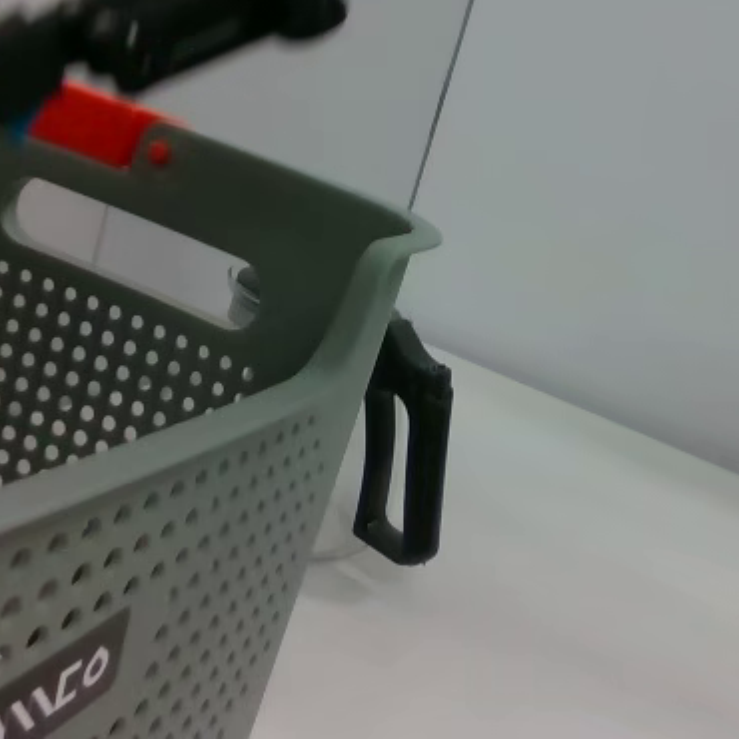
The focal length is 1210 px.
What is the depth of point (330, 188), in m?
0.419
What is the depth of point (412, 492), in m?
0.551
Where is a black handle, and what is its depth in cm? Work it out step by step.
Pixel: (408, 374)
Opposite edges: (394, 561), (415, 333)
Size in the image = sqrt((415 - 394)**2 + (561 - 333)**2) = 229 px
True size ~ 10.5 cm
Distance from the camera = focal length * true size / size in the image = 1210 * 10.5 / 229 = 55.5 cm
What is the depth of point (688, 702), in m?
0.555
